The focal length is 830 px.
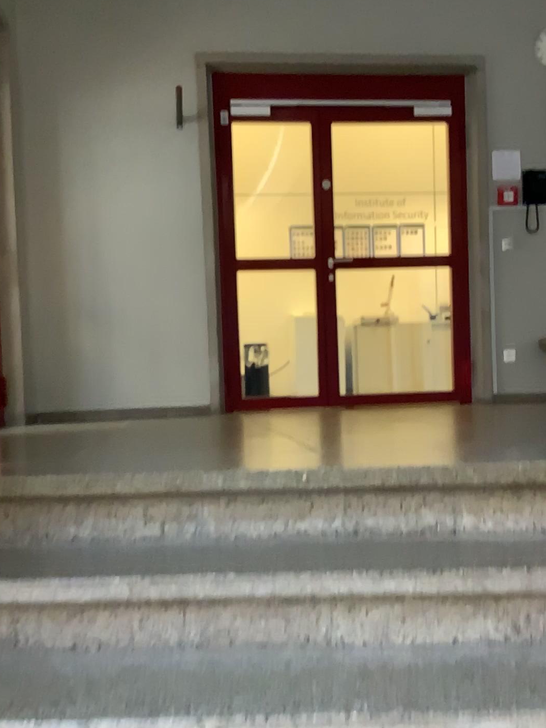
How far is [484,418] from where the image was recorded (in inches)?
99.1

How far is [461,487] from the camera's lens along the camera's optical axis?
1.99 meters

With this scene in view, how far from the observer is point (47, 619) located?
5.70ft

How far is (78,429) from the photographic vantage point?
3.00 m

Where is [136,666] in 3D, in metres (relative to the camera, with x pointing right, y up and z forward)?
(-0.26, -0.58, 1.58)

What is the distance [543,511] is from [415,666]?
0.60 metres

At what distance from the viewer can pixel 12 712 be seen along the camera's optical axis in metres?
1.42

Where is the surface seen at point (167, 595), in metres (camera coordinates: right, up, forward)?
(-0.22, -0.49, 1.73)

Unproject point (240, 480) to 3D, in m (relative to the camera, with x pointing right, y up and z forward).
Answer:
(-0.08, -0.28, 1.99)

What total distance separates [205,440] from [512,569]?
1.25 metres

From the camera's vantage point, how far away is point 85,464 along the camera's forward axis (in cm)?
223

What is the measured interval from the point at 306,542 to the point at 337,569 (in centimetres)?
17

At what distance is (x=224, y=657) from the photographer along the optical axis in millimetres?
1599

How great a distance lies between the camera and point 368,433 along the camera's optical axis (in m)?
2.50

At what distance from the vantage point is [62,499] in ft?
6.80
